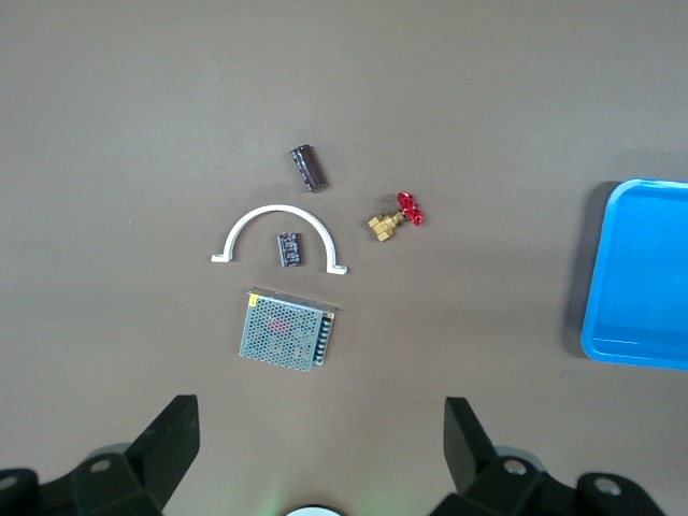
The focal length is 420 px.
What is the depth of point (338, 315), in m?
0.641
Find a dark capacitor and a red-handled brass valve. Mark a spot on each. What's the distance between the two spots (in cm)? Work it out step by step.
Dark capacitor: at (302, 155), depth ≈ 58.3 cm
Red-handled brass valve: at (383, 225), depth ≈ 59.0 cm
Offset in the image plane ≈ 14.9 cm
Depth offset = 59.0 - 58.3 = 0.7 cm
Straight-line distance = √(offset in the image plane² + depth offset²) = √(14.9² + 0.7²) = 14.9 cm
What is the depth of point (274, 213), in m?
0.620
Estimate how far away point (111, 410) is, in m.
0.688
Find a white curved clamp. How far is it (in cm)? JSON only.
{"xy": [220, 258], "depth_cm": 61.0}
